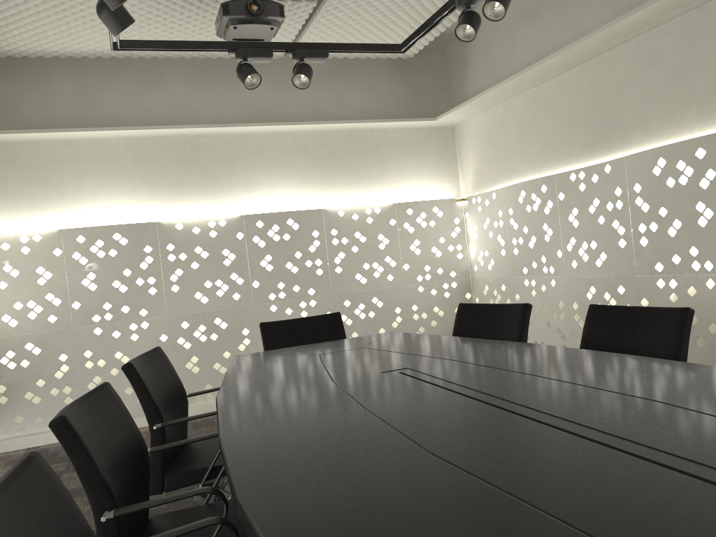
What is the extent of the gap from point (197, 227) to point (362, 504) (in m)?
3.68

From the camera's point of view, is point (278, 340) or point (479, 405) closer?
point (479, 405)

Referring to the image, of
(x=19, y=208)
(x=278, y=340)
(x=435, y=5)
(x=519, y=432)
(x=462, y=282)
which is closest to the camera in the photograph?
(x=519, y=432)

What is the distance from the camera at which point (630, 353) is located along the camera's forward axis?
209cm

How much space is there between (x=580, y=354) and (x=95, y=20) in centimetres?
315

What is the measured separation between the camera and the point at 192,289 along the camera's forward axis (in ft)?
14.2

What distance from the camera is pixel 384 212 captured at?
482 centimetres

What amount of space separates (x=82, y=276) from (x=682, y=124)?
366 centimetres

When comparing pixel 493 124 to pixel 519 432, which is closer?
pixel 519 432

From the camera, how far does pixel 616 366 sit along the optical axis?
166cm

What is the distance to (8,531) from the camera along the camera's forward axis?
0.80 meters

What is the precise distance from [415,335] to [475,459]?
5.38 ft

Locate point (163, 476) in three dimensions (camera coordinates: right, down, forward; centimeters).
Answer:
(-64, 69, 206)

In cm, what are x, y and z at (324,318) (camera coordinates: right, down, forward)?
(-17, 25, 311)

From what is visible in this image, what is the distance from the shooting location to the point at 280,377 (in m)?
2.03

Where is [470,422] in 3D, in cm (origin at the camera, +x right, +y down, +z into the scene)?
(23, 32, 128)

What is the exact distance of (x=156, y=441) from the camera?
2048mm

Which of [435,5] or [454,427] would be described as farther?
[435,5]

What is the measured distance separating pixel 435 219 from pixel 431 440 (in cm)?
386

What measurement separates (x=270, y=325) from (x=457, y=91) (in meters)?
2.95

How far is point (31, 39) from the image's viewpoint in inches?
143

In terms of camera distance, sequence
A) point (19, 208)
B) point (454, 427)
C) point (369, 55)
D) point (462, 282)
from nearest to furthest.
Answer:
point (454, 427), point (19, 208), point (369, 55), point (462, 282)

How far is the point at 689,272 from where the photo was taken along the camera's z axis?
307 cm
